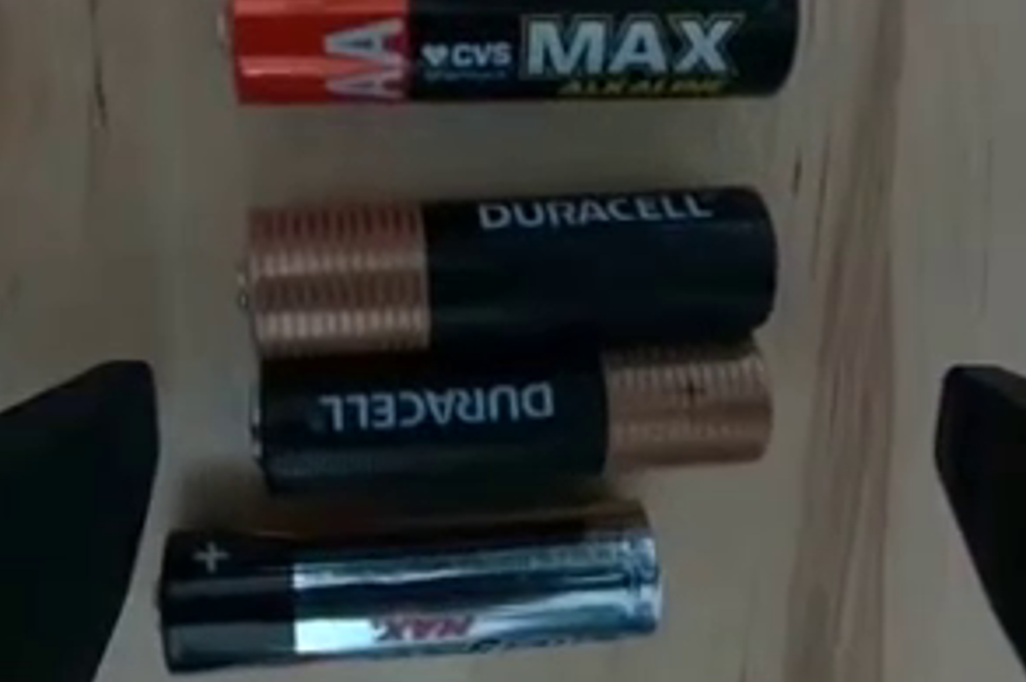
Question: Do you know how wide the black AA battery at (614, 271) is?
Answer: About 1.3 centimetres.

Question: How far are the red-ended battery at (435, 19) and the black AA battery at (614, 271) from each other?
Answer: About 2.9 centimetres.

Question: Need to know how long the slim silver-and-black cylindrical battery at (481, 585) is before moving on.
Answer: About 5.0 centimetres.

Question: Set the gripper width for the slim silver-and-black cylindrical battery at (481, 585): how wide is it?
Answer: About 1.3 centimetres.

